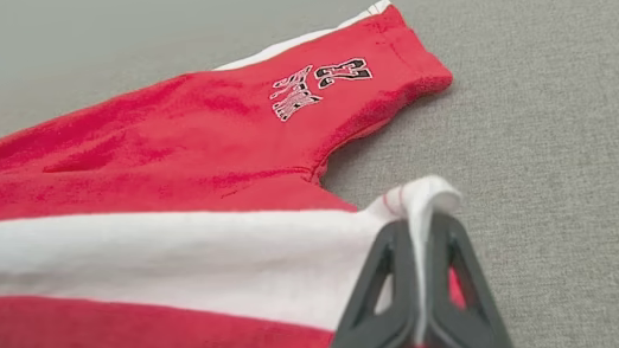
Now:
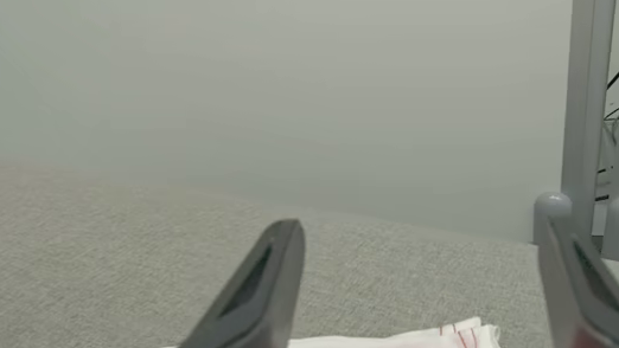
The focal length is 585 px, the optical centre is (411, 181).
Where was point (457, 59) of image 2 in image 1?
out of view
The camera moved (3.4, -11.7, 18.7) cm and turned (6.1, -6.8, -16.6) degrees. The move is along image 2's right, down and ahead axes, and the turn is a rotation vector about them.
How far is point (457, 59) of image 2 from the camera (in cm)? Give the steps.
Same point in image 1: out of view, so can't triangulate
Estimated depth ≈ 57.1 cm
